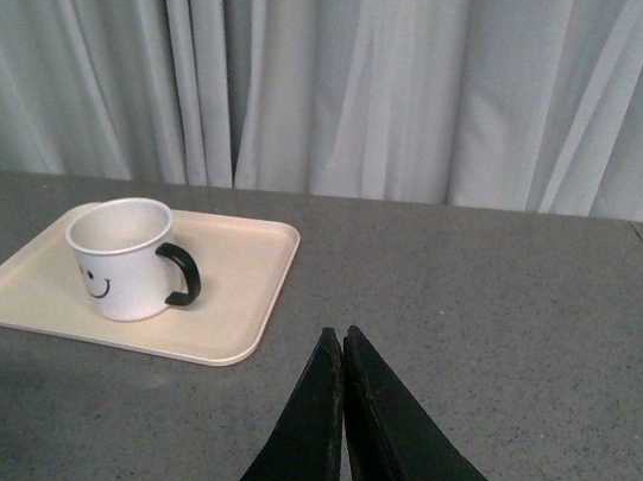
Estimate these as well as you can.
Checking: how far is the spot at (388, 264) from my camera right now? Roughly 54 cm.
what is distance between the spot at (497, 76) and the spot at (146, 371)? Best guess: 47 cm.
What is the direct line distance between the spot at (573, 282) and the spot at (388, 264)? Best guess: 20 cm.
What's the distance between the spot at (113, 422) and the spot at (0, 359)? That's roughly 14 cm.
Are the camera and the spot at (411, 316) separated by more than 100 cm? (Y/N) N
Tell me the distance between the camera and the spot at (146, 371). 40 cm.
